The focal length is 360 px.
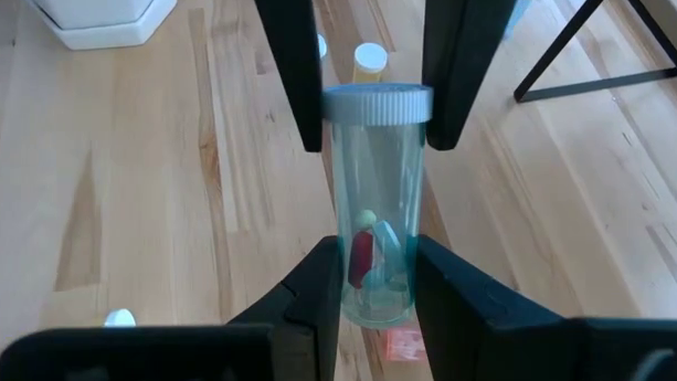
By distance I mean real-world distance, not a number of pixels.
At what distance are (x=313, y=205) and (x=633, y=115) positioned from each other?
0.34 m

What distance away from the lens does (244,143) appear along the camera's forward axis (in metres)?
0.32

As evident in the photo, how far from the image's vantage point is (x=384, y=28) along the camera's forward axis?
0.38m

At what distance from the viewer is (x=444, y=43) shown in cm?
8.9

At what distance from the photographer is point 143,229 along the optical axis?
0.923 feet

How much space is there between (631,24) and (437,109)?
1.559 feet

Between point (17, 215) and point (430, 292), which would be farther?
point (17, 215)

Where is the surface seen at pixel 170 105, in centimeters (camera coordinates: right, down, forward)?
(-15.3, -7.8, 32.7)

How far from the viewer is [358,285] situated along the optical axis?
97 millimetres

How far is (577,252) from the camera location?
0.30 m

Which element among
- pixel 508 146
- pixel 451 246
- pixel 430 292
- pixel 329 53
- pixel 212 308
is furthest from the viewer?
pixel 329 53

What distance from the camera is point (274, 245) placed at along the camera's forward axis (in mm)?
283

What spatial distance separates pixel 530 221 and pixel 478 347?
28.3cm

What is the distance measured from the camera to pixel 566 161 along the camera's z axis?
1.086ft

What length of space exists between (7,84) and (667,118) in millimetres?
637

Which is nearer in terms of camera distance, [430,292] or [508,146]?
[430,292]

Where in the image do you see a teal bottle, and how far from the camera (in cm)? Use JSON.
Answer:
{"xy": [372, 200], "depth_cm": 9.1}

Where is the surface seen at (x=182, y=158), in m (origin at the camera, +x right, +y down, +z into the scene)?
(-0.133, -0.027, 0.307)
